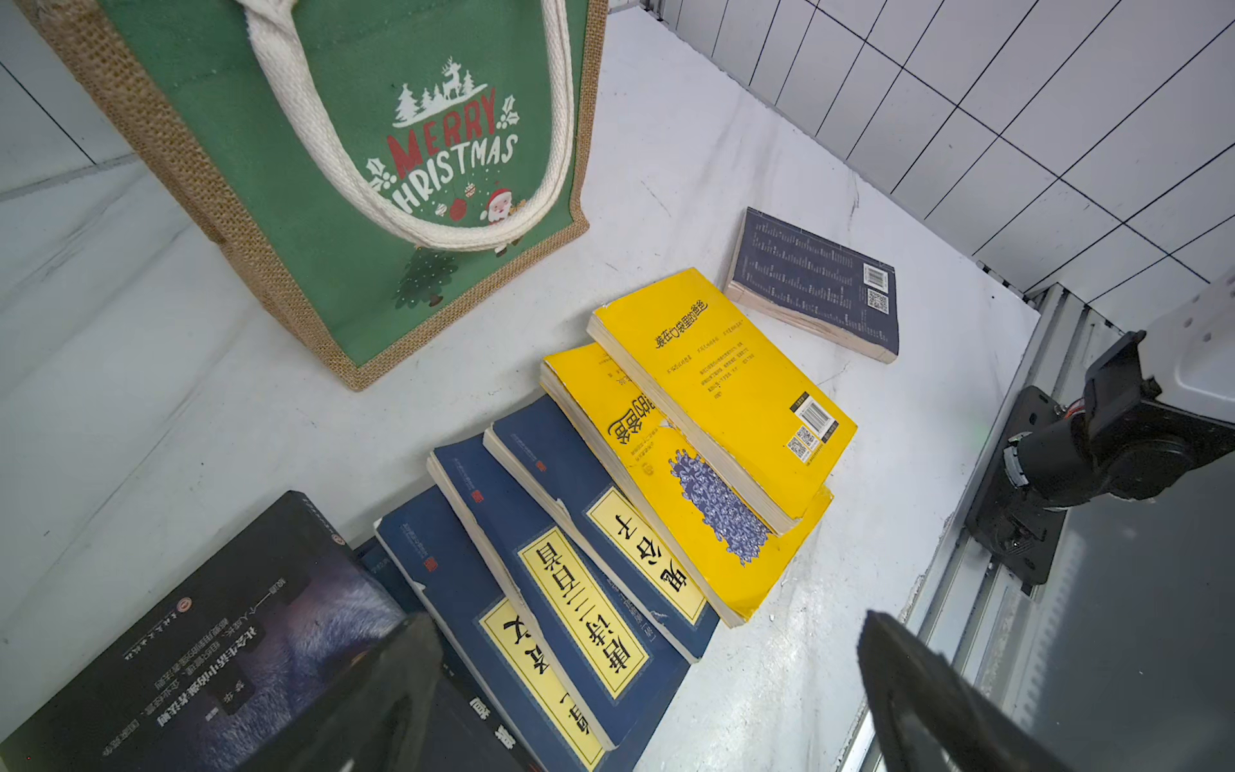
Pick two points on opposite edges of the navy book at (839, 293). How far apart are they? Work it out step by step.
Real span ≈ 18.3 cm
Endpoints: (735, 251), (897, 317)
Span in the image = sqrt((897 - 735)^2 + (317 - 251)^2) = 175 px
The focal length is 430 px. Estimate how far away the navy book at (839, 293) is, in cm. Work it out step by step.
Depth = focal length * real span / span in the image = 430 * 18.3 / 175 = 45.0 cm
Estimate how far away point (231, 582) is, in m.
0.221
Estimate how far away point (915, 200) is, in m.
0.629
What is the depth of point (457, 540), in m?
0.253
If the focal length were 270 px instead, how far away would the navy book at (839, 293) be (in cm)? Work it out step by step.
Depth = focal length * real span / span in the image = 270 * 18.3 / 175 = 28.2 cm
